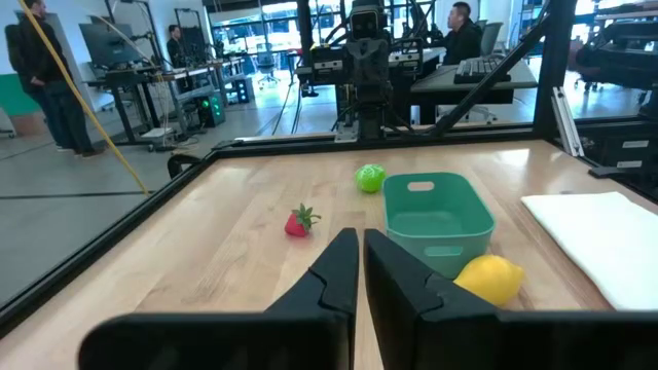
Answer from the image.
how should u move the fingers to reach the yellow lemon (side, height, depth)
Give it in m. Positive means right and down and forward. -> (0.122, 0.109, 0.140)
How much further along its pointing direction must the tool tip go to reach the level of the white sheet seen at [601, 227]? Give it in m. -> 0.237
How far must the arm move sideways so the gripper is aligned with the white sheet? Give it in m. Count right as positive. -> 0.292
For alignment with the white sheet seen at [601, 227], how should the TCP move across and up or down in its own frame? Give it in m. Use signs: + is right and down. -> (0.292, 0.112)
